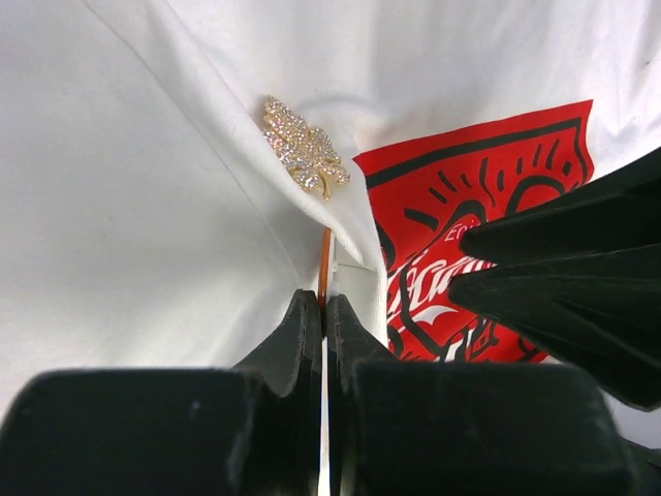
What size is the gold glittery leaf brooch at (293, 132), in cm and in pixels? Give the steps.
Physical span ~ 4.3 cm
Opposite edges: (269, 96), (331, 189)
Apparent span = sqrt((331 - 269)**2 + (189 - 96)**2) = 112 px
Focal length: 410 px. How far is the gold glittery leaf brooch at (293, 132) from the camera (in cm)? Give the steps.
Distance = focal length * physical span / apparent span = 410 * 4.3 / 112 = 15.7 cm
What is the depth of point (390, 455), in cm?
3.1
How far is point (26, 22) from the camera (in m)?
0.11
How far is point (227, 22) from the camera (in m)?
0.14
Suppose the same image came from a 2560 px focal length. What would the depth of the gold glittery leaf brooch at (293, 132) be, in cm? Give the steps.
Distance = focal length * physical span / apparent span = 2560 * 4.3 / 112 = 98.3 cm
